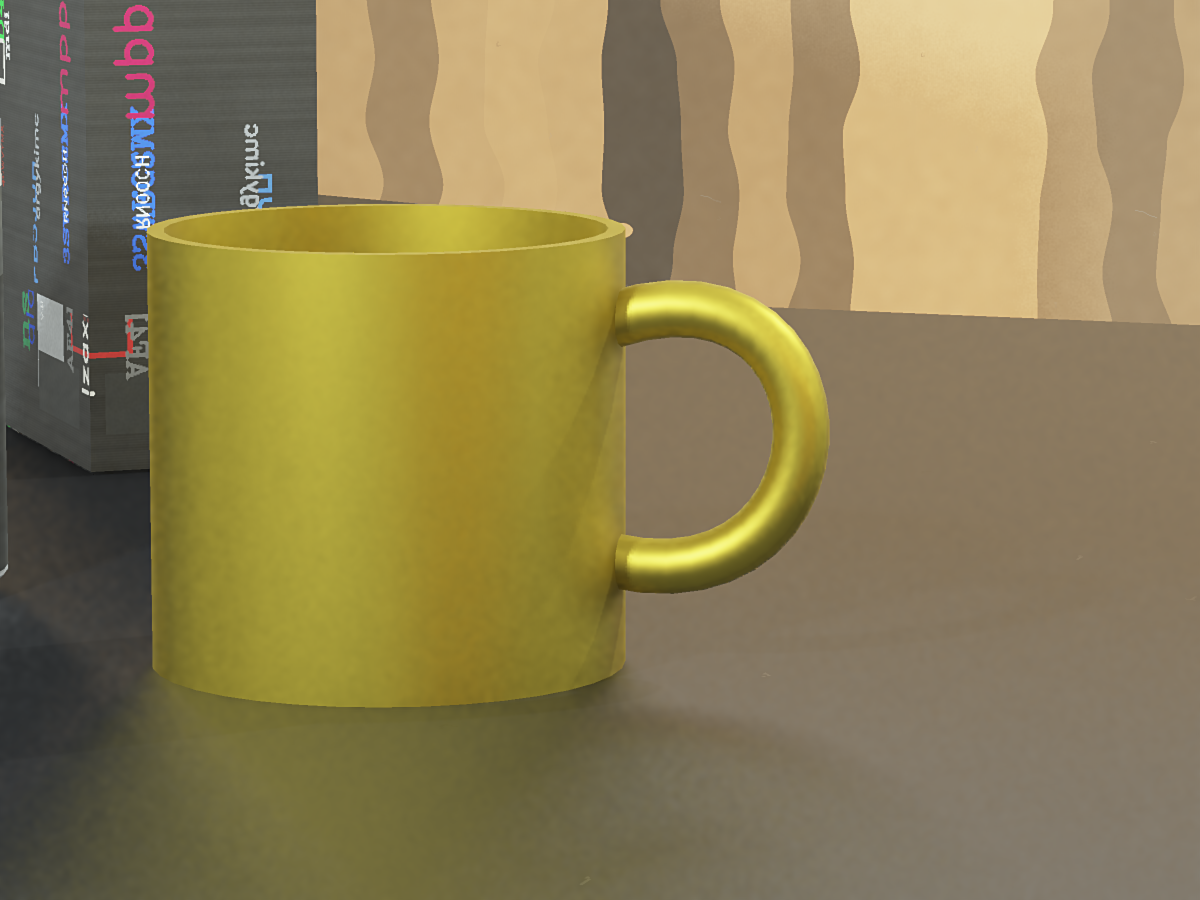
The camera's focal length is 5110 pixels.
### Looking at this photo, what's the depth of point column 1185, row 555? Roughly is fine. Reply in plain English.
Point column 1185, row 555 has a depth from the camera of 1021 millimetres.

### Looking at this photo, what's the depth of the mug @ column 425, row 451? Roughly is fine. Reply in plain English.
The mug @ column 425, row 451 has a depth from the camera of 865 millimetres.

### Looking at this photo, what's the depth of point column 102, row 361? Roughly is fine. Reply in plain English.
Point column 102, row 361 has a depth from the camera of 1121 millimetres.

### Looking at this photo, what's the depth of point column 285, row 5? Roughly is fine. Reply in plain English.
Point column 285, row 5 has a depth from the camera of 1124 millimetres.

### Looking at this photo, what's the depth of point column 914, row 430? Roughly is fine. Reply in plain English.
Point column 914, row 430 has a depth from the camera of 1191 millimetres.

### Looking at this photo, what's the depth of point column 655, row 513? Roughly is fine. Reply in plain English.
Point column 655, row 513 has a depth from the camera of 1072 millimetres.

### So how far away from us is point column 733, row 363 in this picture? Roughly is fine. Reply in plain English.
In camera coordinates, point column 733, row 363 has a depth of 1307 millimetres.

